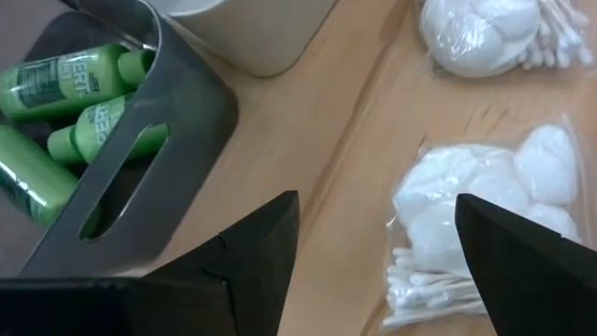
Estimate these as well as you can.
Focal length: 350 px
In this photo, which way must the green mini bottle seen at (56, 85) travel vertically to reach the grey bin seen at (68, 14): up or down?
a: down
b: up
b
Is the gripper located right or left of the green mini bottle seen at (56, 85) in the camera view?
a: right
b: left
a
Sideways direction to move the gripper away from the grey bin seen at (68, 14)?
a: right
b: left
a
